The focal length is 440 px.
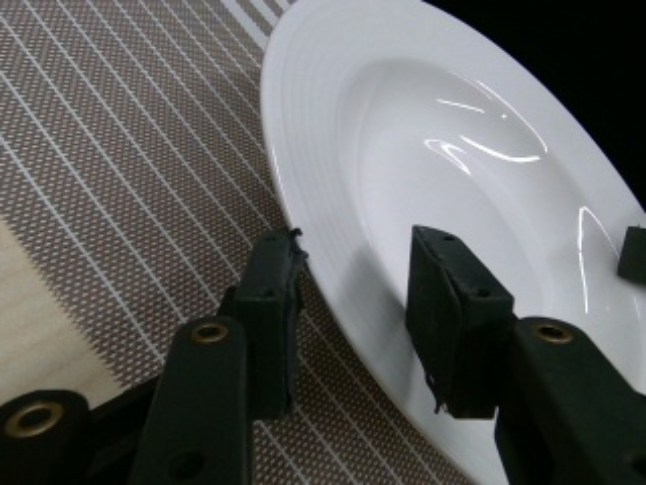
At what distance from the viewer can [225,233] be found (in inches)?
6.37

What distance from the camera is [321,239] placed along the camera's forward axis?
106 mm

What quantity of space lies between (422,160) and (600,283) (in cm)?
10.2

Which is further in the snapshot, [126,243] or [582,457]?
[126,243]

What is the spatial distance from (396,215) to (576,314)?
99 millimetres

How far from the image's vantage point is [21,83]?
15.1cm

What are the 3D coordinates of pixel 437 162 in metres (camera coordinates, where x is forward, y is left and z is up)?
(0.205, -0.053, 0.037)

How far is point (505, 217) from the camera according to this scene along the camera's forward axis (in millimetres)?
216

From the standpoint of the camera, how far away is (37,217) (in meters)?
0.130

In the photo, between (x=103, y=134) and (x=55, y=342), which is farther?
(x=103, y=134)

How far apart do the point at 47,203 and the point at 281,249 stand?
8.9 centimetres

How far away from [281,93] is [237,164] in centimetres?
6.7

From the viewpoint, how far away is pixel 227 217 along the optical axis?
0.545 ft

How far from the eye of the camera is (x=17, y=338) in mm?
112

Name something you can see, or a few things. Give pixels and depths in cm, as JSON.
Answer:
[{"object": "plate", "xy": [457, 152], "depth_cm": 21.5}]

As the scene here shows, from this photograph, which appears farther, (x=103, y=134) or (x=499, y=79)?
(x=499, y=79)

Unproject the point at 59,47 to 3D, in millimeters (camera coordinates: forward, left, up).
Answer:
(167, 102, 75)

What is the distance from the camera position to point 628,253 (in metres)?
0.190
